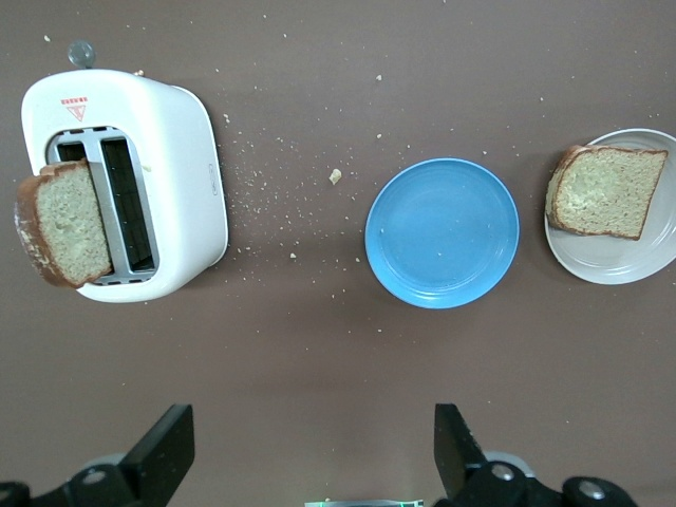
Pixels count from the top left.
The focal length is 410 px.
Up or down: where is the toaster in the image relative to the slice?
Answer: up
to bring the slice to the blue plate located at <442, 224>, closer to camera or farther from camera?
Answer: farther
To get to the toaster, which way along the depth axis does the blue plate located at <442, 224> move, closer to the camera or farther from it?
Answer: closer
